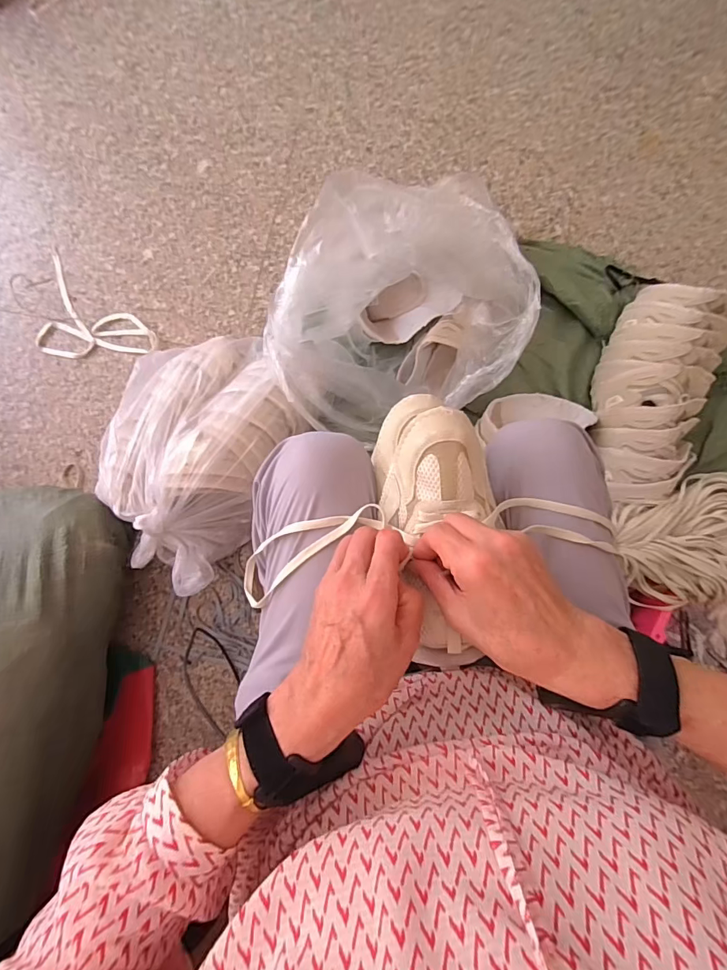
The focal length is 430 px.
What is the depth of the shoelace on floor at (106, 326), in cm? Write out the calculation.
Endpoints: (52, 256), (158, 345)
Physical size ~ 28.4 cm
Size in the image = sqrt((158 - 52)**2 + (345 - 256)**2) = 138 px
Distance = focal length * physical size / size in the image = 430 * 28.4 / 138 = 88.5 cm
